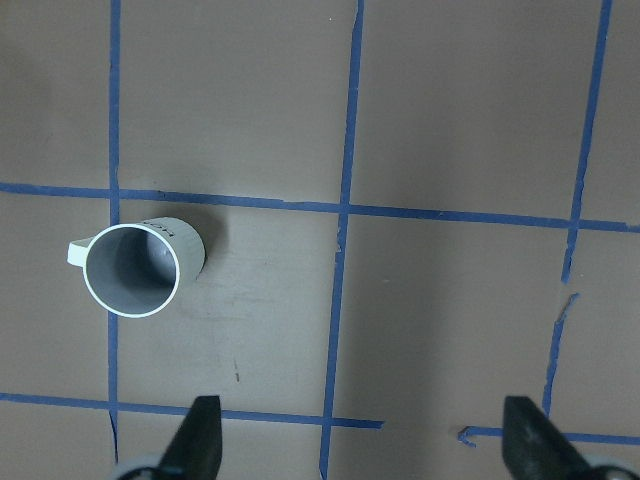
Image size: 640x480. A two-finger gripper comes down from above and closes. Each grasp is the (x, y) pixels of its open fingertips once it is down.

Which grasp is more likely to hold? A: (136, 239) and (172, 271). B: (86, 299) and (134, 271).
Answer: B

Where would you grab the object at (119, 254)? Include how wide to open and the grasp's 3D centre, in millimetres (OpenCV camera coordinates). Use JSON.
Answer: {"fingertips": [[119, 217], [188, 291]], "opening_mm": 90, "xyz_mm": [-154, 15, 420]}

